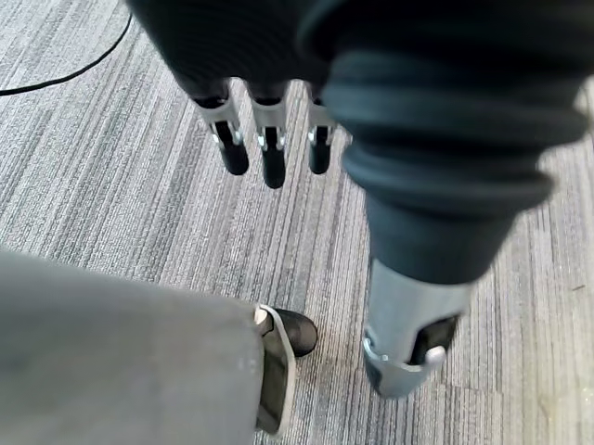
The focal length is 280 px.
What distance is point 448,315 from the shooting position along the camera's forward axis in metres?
0.081

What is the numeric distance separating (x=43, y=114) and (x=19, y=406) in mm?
568

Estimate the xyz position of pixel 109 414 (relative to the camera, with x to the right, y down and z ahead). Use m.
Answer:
(-0.069, 0.065, 0.098)

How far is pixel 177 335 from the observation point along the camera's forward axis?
12.5 centimetres

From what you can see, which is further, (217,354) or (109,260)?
(109,260)

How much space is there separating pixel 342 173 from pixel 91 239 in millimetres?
411

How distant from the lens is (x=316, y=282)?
1.448ft

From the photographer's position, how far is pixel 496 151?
4.9 cm

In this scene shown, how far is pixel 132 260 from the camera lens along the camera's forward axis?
41.5cm

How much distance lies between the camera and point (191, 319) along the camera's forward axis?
13.5 cm

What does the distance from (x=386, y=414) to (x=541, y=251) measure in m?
0.405

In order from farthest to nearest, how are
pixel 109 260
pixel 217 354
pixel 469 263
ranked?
pixel 109 260 → pixel 217 354 → pixel 469 263

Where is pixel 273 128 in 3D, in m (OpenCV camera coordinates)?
(-0.016, -0.052, 0.142)

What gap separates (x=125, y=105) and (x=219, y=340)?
0.517 metres

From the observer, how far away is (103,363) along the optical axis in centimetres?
10.2

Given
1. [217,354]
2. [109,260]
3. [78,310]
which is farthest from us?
[109,260]

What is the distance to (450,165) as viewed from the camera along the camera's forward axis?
51 mm

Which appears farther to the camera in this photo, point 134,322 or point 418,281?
point 134,322

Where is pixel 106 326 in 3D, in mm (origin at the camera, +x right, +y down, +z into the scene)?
(-76, 37, 107)

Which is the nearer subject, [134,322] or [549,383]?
[134,322]

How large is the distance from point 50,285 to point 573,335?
68.8 cm

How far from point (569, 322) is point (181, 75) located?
66.8cm

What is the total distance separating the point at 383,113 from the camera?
51 millimetres
